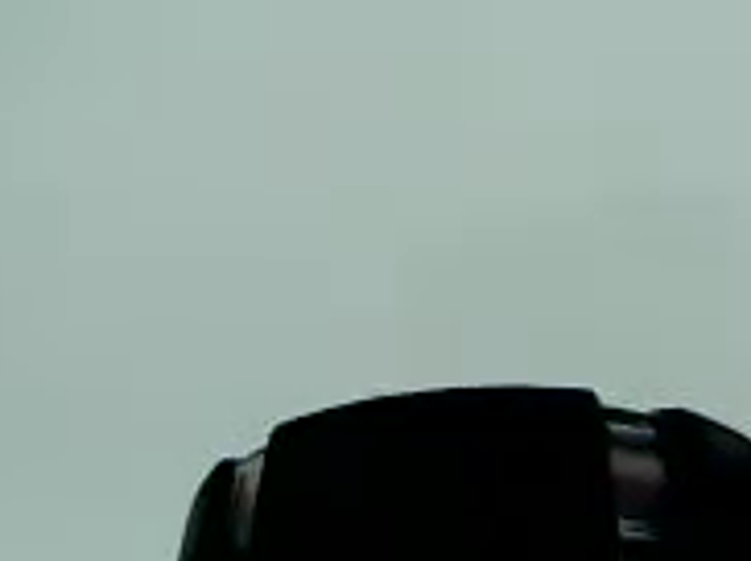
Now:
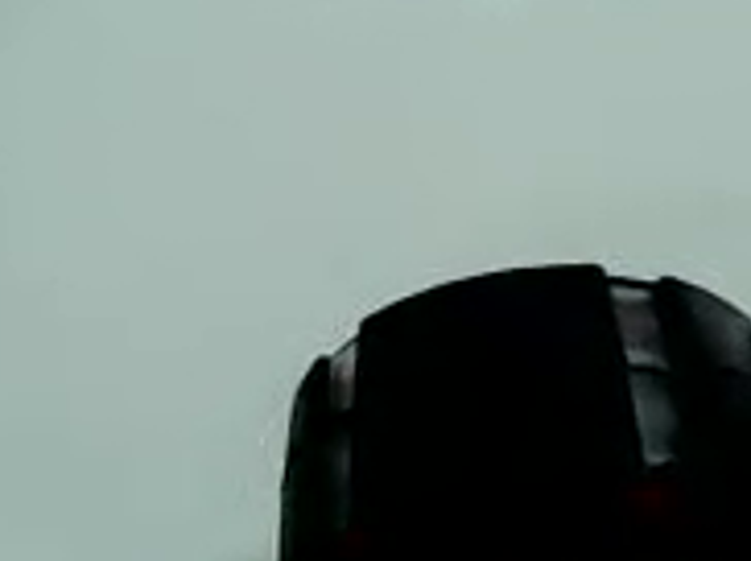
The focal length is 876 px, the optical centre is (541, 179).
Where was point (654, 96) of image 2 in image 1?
[670, 113]
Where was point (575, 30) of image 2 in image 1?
[589, 36]
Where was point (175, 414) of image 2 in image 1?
[108, 451]
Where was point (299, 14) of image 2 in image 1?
[290, 6]
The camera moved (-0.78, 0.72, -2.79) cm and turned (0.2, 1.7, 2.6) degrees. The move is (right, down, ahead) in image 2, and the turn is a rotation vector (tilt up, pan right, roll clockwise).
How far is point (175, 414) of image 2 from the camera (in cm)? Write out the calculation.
Same point in image 1: (108, 451)
Lens distortion: too large to triangulate
Estimated depth: about 18.9 cm
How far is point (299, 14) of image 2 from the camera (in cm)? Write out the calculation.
Same point in image 1: (290, 6)
Lens distortion: too large to triangulate
Estimated depth: about 32.7 cm
